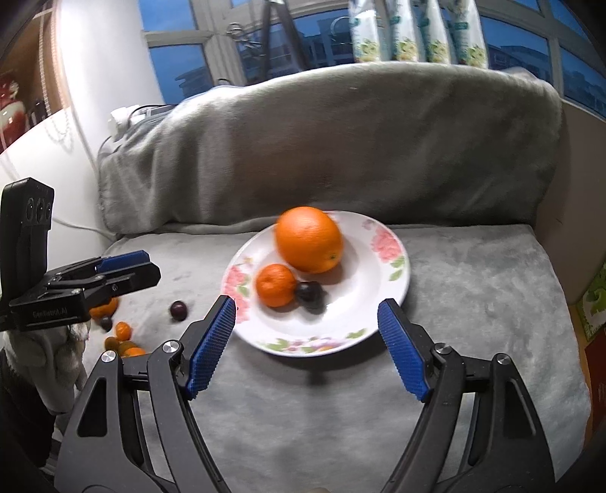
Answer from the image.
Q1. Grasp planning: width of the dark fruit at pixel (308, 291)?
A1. About 2.5cm

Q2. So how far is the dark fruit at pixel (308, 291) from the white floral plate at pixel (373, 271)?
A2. About 6.6cm

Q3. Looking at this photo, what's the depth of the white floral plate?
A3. About 21.3cm

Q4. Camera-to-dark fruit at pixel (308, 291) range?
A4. About 19.7cm

